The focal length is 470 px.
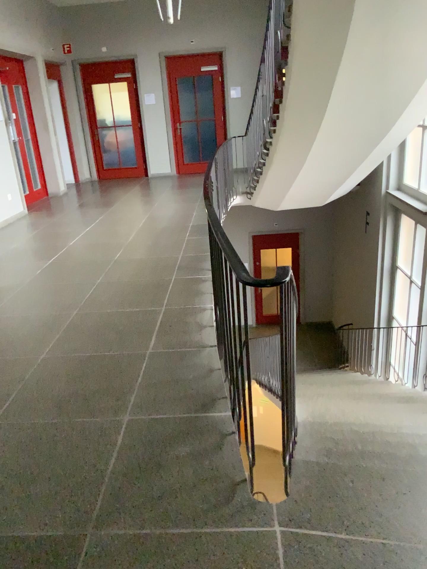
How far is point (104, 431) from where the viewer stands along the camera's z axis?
7.48 feet

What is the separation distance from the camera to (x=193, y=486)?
75.6 inches

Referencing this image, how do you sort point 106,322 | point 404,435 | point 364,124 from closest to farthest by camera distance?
point 404,435 → point 106,322 → point 364,124

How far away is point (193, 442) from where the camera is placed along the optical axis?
2174 millimetres

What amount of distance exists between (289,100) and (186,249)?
1.78 meters

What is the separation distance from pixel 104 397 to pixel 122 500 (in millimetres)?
756

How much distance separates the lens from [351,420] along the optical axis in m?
3.62

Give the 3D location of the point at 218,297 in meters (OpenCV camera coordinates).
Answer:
(0.03, 0.10, 2.50)

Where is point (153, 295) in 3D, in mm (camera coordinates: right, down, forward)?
(-484, 142, 3869)

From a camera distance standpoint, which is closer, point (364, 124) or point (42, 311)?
point (42, 311)

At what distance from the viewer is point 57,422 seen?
2371 millimetres

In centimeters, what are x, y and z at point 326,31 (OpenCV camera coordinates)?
(85, -183, 349)

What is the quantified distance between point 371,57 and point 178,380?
2.91 m

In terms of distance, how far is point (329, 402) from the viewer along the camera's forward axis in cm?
450

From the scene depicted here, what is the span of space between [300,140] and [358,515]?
13.2ft

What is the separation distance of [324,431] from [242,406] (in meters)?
1.24

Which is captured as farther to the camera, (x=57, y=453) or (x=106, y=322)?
(x=106, y=322)

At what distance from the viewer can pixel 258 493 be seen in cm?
186

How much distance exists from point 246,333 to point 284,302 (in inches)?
8.4

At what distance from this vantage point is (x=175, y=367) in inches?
111

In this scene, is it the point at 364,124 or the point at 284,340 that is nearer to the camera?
the point at 284,340

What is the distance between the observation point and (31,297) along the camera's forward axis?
399 centimetres

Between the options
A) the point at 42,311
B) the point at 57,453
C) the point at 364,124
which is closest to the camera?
the point at 57,453
